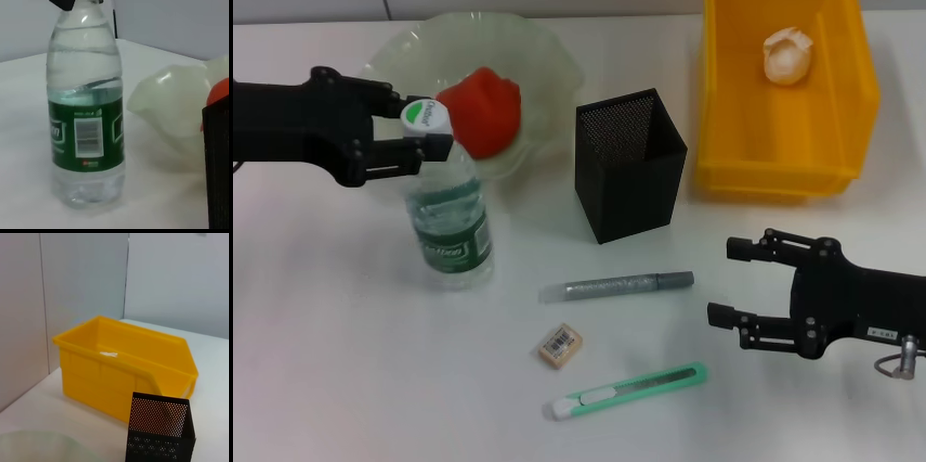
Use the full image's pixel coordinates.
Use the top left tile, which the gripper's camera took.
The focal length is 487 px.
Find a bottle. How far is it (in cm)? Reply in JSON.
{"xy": [85, 126], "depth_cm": 37.3}
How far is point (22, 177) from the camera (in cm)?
45.9
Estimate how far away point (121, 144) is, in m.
0.39
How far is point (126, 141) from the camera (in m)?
0.51
